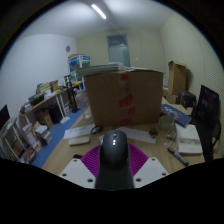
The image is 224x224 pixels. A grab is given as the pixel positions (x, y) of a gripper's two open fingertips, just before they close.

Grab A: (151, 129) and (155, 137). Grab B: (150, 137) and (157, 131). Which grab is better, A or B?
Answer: B

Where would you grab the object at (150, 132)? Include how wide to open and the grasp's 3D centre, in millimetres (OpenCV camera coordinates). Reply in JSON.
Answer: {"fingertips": [[145, 133], [161, 133]], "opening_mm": 90, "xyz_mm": [220, 116, 419]}

